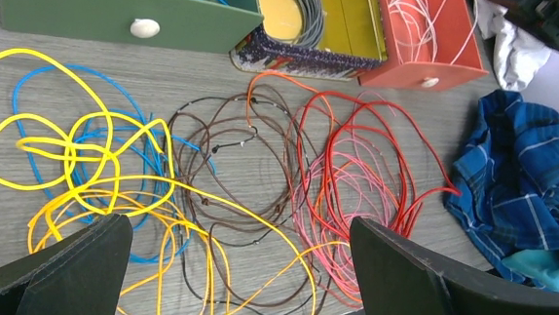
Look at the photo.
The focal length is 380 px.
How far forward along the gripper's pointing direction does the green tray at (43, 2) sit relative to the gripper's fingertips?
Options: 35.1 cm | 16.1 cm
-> 16.1 cm
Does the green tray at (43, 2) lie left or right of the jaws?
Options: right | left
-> left
